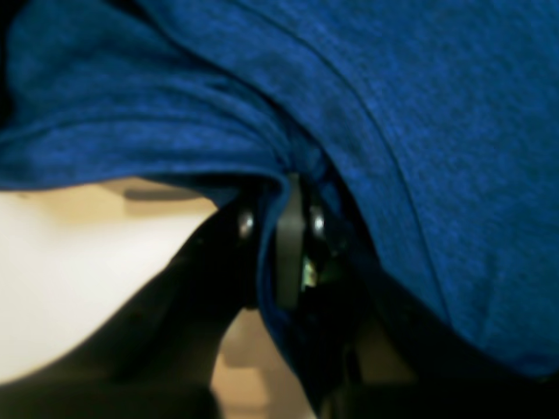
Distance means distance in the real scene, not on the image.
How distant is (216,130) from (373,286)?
0.223 ft

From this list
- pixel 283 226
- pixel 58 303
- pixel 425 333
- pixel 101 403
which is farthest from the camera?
pixel 58 303

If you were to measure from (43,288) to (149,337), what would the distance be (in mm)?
100

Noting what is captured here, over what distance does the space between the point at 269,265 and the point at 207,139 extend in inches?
1.78

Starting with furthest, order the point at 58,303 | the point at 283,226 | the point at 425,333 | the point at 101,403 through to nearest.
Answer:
the point at 58,303 → the point at 283,226 → the point at 425,333 → the point at 101,403

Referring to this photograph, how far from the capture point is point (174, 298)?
6.5cm

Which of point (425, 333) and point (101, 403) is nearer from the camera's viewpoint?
point (101, 403)

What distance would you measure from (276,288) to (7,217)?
10.5cm

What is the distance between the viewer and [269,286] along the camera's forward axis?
0.320 ft

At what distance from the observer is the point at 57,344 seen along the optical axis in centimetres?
13.2

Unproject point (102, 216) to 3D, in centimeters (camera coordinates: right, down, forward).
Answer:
(-6.6, 0.3, 11.7)

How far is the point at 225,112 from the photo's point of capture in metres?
0.10

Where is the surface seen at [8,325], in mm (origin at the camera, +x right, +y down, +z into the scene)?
(-113, 48, 128)

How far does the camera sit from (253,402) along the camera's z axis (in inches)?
5.46

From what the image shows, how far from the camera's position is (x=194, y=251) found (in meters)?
0.08

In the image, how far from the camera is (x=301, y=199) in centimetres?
9.7

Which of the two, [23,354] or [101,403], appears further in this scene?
[23,354]

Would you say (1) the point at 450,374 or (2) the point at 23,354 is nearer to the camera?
(1) the point at 450,374

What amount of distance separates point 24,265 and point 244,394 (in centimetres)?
10.5

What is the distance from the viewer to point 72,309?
12.8 cm

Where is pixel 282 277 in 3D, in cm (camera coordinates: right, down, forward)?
(0.1, 2.1, 9.6)

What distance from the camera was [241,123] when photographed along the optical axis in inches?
4.08

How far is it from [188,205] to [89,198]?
0.121 feet
